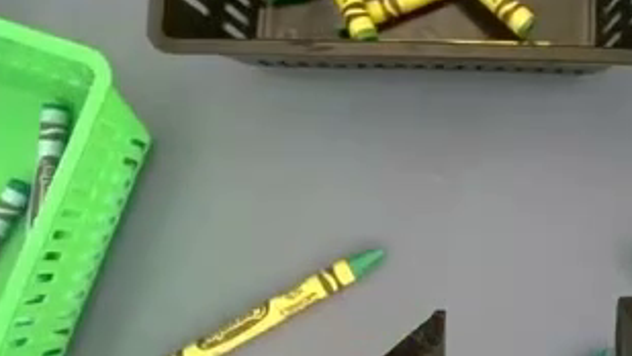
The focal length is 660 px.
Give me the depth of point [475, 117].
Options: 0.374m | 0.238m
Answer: 0.238m
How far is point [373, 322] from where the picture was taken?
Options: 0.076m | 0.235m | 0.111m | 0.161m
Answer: 0.235m
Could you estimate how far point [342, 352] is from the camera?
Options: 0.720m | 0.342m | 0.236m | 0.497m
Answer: 0.236m
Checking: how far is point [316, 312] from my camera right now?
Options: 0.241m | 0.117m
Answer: 0.241m
